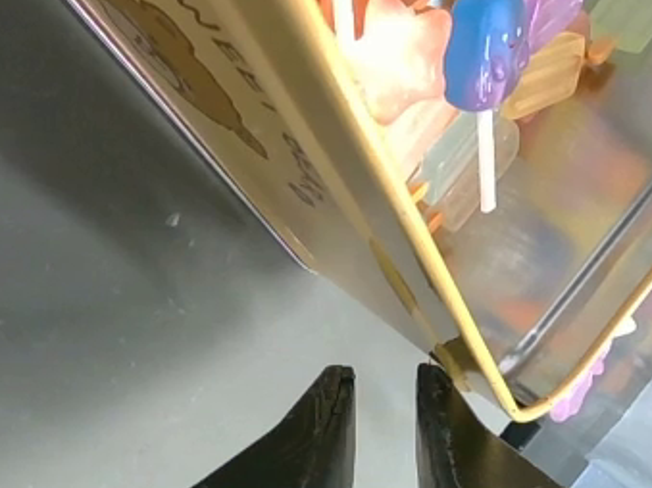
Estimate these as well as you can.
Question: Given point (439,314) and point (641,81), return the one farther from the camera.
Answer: Point (641,81).

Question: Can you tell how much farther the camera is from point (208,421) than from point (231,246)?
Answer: 1 inch.

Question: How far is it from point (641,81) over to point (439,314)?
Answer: 4 inches.

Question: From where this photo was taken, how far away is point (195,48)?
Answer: 4 inches.

